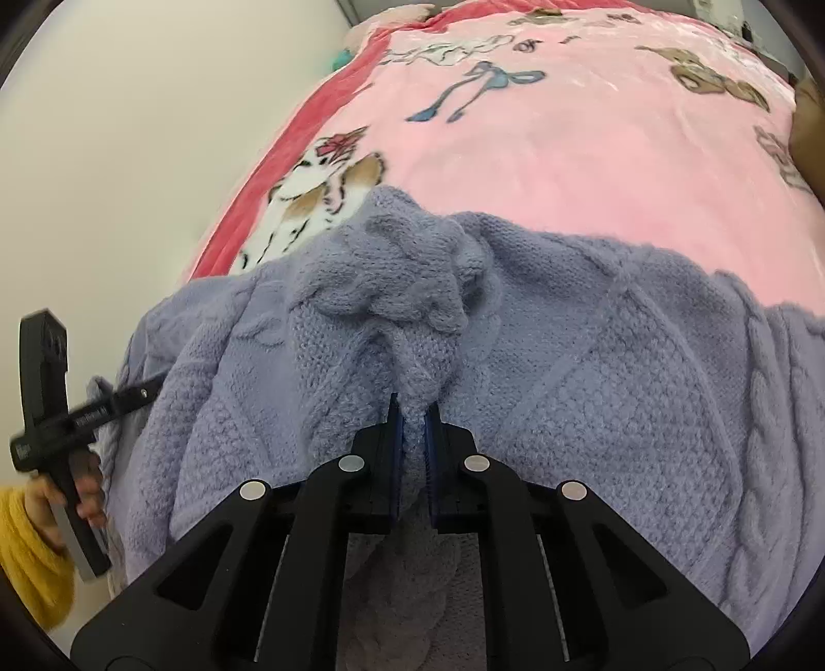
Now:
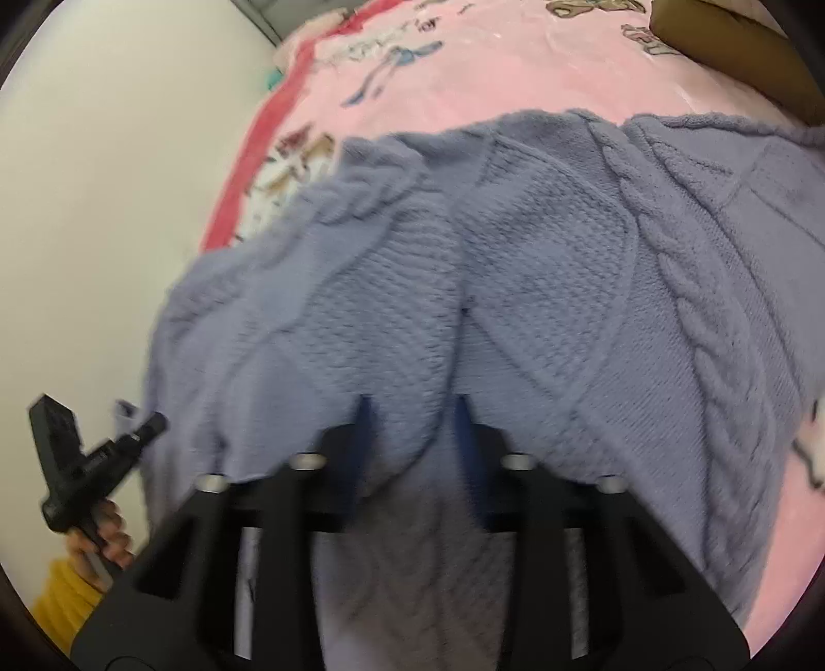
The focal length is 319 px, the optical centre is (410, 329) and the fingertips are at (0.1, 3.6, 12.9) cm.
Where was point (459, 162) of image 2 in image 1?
[564, 305]
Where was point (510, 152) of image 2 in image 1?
[642, 319]
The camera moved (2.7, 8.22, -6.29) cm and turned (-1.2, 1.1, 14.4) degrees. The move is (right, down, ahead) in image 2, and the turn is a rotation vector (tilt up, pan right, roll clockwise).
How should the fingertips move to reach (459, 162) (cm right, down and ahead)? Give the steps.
Same point in image 1: (564, 305)
Lens distortion: too large to triangulate
Depth by eye ≈ 18.8 cm
Right of the camera ≈ 3.2 cm
Down from the camera ≈ -11.0 cm
From the fingertips = (right, down, depth) - fingertips = (3.2, -11.0, 18.8) - (0.1, 3.6, 12.9) = (3.1, -14.6, 5.9) cm
Between the fingers? no
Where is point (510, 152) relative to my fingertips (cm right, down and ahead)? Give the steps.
Same point in image 1: (642, 319)
Lens distortion: too large to triangulate
Depth by eye ≈ 17.0 cm
Right of the camera ≈ 6.2 cm
Down from the camera ≈ -11.1 cm
From the fingertips = (right, down, depth) - fingertips = (6.2, -11.1, 17.0) - (0.1, 3.6, 12.9) = (6.1, -14.7, 4.1) cm
Between the fingers? no
